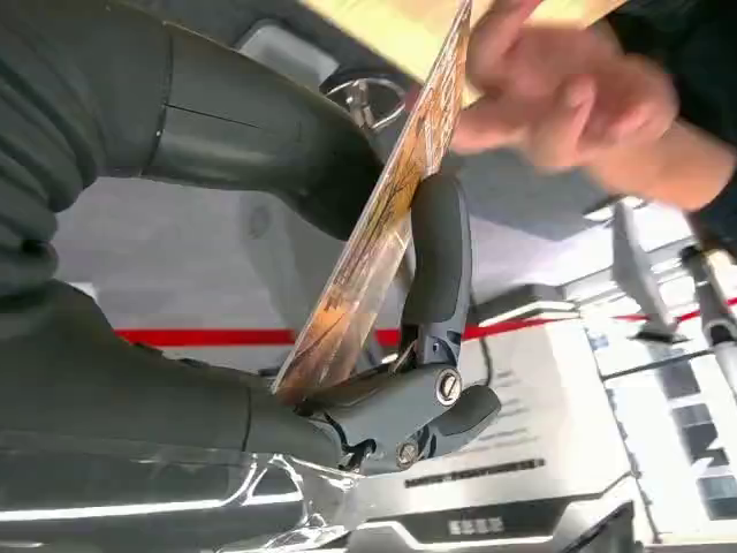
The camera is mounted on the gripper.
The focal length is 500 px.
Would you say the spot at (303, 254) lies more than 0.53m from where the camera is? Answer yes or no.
Yes

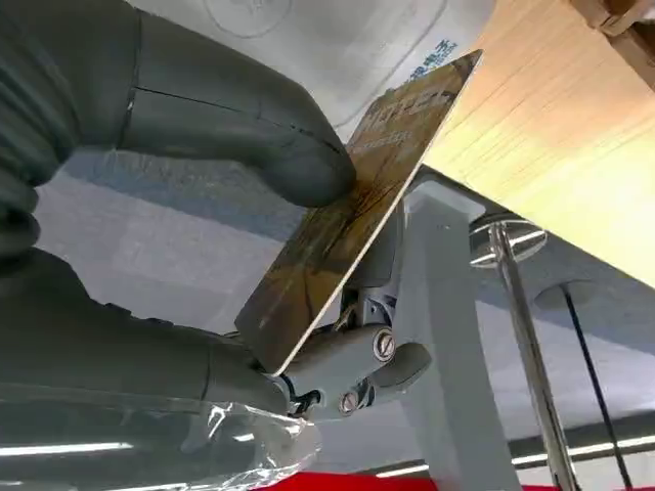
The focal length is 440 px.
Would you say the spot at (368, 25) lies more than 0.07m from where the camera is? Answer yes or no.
Yes

